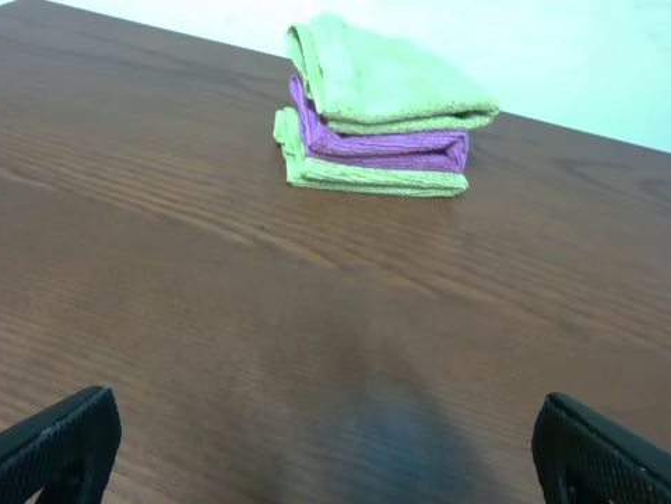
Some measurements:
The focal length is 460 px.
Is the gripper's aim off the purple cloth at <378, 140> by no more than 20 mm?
No.
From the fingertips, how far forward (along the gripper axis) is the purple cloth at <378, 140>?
About 296 mm, forward only.
